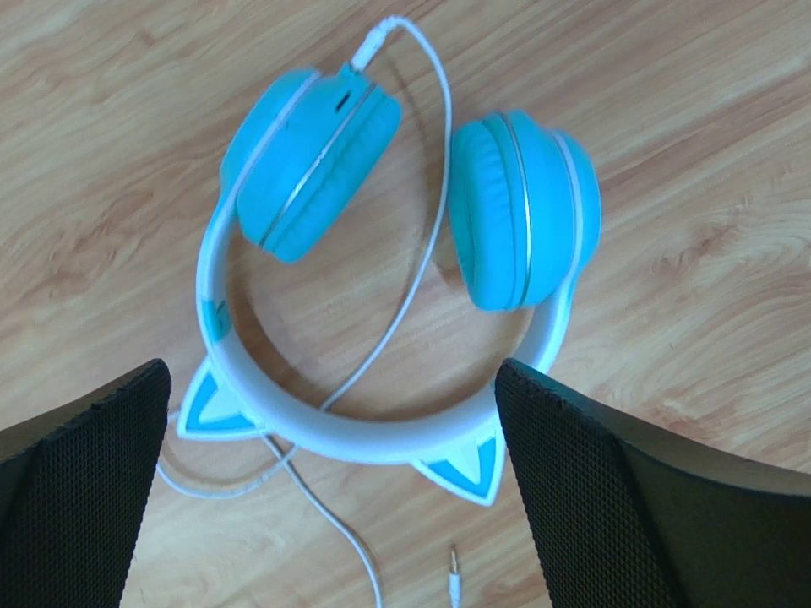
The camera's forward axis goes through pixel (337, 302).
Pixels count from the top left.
1. The pointed cat ear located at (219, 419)'s position minus the fingertip position, in camera axes x right, y down, z forward, units of millimeters: what is it?
(-61, 43, 132)
2. Find the displacement vector from the gripper fingertips to the headphones, in millimeters, with components along the camera axes, x right, y down, z forward.
(-9, -79, 56)
